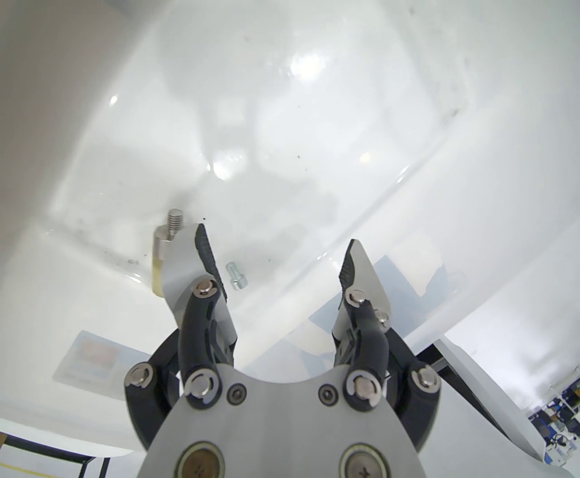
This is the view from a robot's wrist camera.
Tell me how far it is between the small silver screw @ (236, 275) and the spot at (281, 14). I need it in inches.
6.5 inches.

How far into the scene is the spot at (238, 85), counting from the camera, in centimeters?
11.7 centimeters.

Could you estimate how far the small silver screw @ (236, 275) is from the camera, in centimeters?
17.6 centimeters.

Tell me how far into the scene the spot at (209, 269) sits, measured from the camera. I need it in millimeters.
102 millimeters.

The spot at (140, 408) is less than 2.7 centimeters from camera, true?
No.

